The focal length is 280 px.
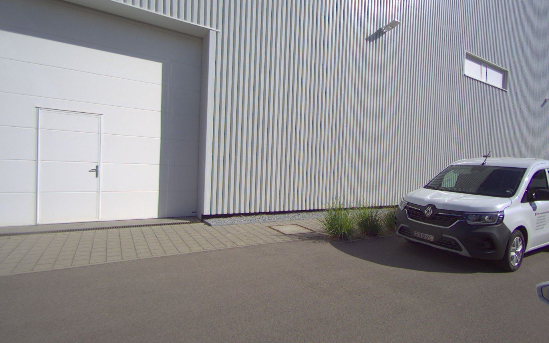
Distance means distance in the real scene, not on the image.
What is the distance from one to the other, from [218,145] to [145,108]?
1.85 m

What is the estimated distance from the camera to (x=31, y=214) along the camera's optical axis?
5.59 metres

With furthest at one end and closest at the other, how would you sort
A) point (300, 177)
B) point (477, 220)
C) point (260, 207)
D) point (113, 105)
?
point (300, 177) → point (260, 207) → point (113, 105) → point (477, 220)

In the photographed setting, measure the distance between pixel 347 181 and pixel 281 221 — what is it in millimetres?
3158

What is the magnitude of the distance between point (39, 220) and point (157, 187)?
2.29 metres

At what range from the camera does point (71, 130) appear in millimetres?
5858

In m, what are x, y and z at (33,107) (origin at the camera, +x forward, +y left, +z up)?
(5.53, 4.78, 1.25)

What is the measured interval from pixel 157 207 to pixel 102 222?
1.15 metres

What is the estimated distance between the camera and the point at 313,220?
7.18 meters

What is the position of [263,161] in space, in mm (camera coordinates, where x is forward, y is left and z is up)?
(7483, 347, 310)

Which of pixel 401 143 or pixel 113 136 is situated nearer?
pixel 113 136

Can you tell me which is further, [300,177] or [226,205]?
[300,177]

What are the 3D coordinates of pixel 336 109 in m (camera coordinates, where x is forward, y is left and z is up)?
(8.74, -1.87, 1.93)

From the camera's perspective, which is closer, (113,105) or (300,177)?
(113,105)

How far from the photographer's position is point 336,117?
876 cm

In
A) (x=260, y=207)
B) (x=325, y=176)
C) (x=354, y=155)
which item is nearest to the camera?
(x=260, y=207)

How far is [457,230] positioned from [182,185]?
5.86 metres

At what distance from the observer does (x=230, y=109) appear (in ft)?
22.8

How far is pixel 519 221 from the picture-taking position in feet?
14.5

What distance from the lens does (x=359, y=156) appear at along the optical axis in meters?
9.37

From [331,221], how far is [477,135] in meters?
11.7

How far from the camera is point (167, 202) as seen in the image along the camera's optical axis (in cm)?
693

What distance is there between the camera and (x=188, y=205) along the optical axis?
717 cm
